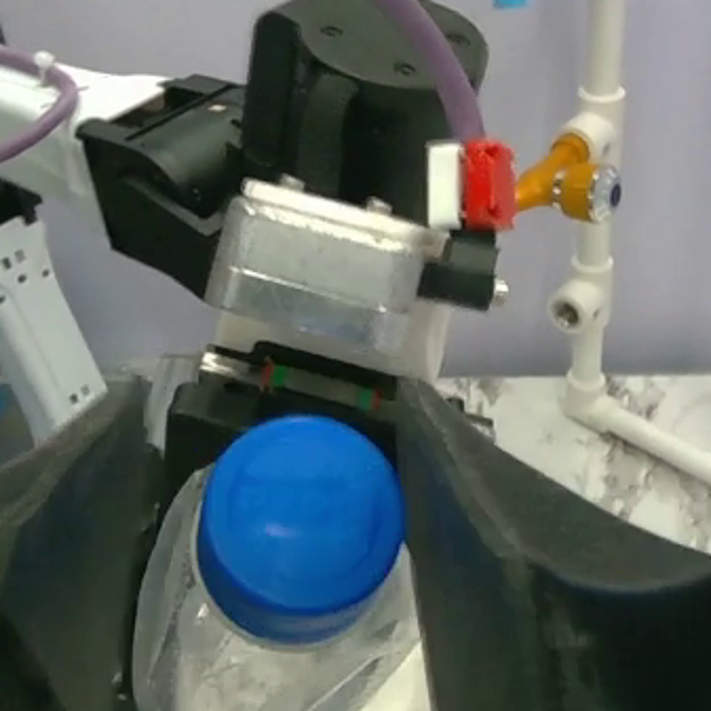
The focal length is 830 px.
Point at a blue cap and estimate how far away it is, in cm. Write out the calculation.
Pixel: (302, 505)
Opposite edges: (283, 643), (318, 418)
Apparent size = √((318 - 283)² + (643 - 418)²) = 228 px
True size ≈ 3.3 cm
Depth = focal length · true size / apparent size = 830 · 3.3 / 228 = 12.0 cm
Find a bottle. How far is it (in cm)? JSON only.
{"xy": [273, 610], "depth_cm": 11.1}
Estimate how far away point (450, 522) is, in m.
0.091
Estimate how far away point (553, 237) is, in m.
0.792
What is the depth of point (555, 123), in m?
0.727
